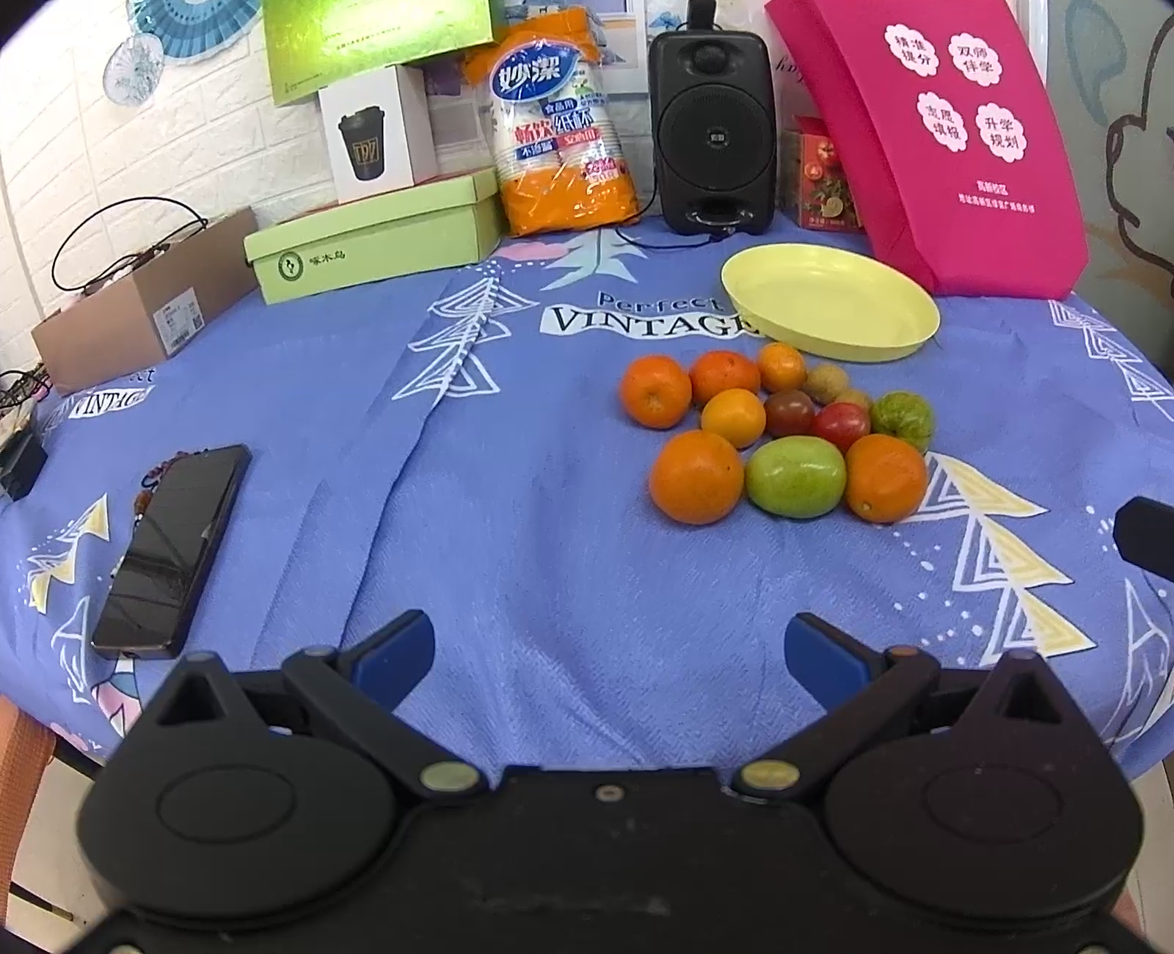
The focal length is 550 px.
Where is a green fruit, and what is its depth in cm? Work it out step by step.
Pixel: (797, 478)
Endpoints: (796, 436), (796, 518)
Size in pixels = 518 - 436 = 82 px
Physical size ≈ 3.8 cm
Depth = focal length × physical size / size in pixels = 550 × 3.8 / 82 = 25.5 cm
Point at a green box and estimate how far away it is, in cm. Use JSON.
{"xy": [446, 223], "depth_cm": 48.8}
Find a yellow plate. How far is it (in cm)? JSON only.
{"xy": [841, 306], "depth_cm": 40.8}
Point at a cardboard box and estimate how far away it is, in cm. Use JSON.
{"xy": [193, 286], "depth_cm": 49.4}
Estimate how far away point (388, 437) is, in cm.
31.3
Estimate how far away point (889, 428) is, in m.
0.258
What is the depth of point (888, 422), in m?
0.258
